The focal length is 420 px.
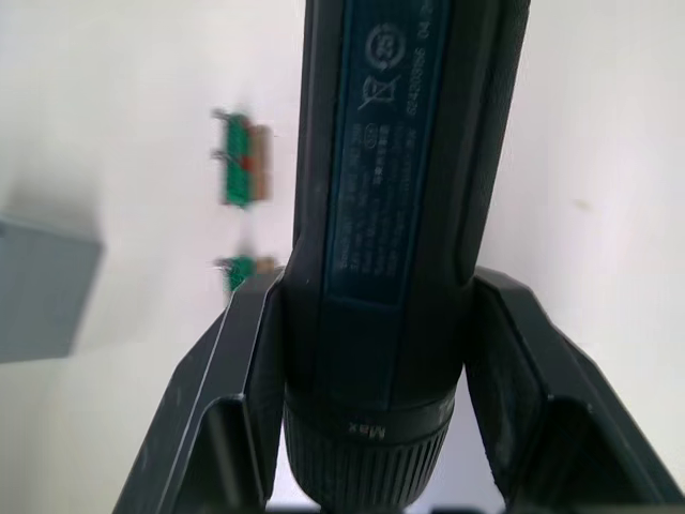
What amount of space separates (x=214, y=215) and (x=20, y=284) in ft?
0.340

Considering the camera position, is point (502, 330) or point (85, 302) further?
point (85, 302)

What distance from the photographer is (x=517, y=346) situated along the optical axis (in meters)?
0.065

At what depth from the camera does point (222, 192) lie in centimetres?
23.3

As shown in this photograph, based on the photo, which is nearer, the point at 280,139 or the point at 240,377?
the point at 240,377

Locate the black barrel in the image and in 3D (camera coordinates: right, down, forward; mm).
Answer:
(401, 182), at (9, -11, 63)

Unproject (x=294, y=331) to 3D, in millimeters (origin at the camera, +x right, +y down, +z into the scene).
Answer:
(-9, 14, 79)

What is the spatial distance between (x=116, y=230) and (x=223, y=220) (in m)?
0.080

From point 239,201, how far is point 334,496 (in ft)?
0.527

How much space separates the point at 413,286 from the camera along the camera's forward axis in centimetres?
6.8

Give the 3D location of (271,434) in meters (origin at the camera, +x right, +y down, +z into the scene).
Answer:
(-0.012, 0.031, 0.071)

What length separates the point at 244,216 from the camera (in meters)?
0.226

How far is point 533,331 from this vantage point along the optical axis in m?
0.066

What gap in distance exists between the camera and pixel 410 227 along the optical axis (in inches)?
2.56

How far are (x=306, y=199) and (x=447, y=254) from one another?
0.025 metres

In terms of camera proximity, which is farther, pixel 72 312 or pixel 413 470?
pixel 72 312

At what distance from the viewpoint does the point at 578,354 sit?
0.064 metres

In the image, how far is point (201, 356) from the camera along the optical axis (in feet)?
0.212
